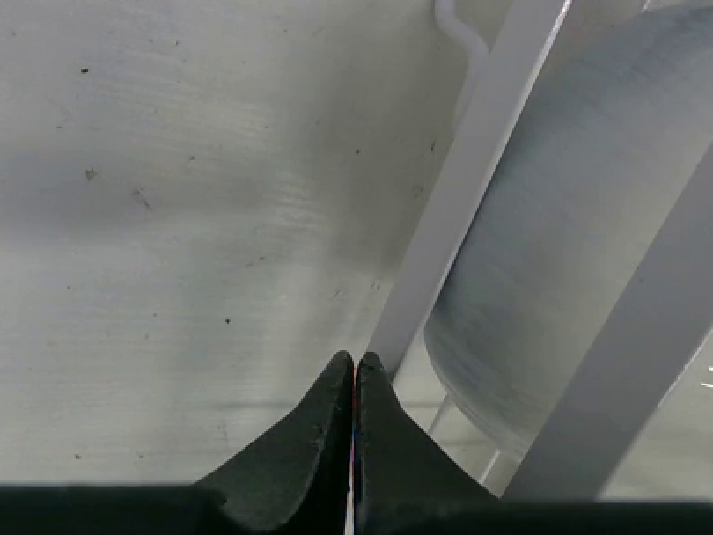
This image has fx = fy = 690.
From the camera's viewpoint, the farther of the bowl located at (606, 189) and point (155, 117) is point (155, 117).
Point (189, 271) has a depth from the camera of 18 cm.
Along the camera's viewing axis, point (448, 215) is 13 cm out.
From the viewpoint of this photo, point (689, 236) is 9 cm away.
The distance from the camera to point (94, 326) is 18 cm.
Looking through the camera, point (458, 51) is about 17 cm away.
